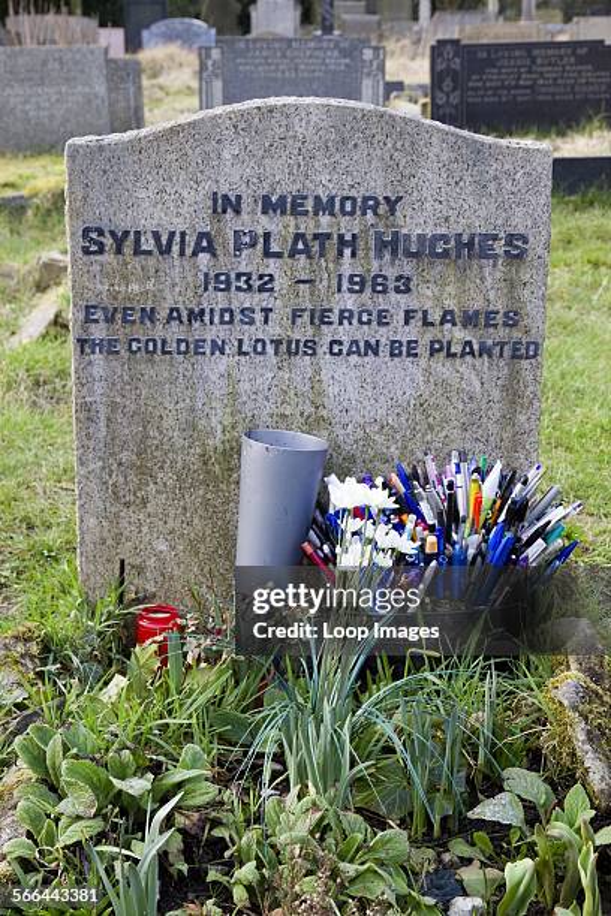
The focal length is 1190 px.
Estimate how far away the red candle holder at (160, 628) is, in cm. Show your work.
Edge pixels: (163, 604), (163, 665)
Physical size across the view ≈ 15.2 cm
Size in pixels = 665 − 604 = 61 px
Distance from the camera = focal length × physical size / size in pixels = 1190 × 15.2 / 61 = 296.5 cm
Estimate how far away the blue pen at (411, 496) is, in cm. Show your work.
Edge pixels: (399, 463), (419, 519)
Physical size across the view ≈ 14.1 cm
Size in pixels = √((419 − 399)² + (519 − 463)²) = 59 px
Distance from the camera = focal length × physical size / size in pixels = 1190 × 14.1 / 59 = 284.4 cm
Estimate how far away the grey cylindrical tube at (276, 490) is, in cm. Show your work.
Edge pixels: (285, 430), (277, 568)
Physical size across the view ≈ 32.7 cm
Size in pixels = √((285 − 277)² + (568 − 430)²) = 138 px
Distance from the camera = focal length × physical size / size in pixels = 1190 × 32.7 / 138 = 282.0 cm
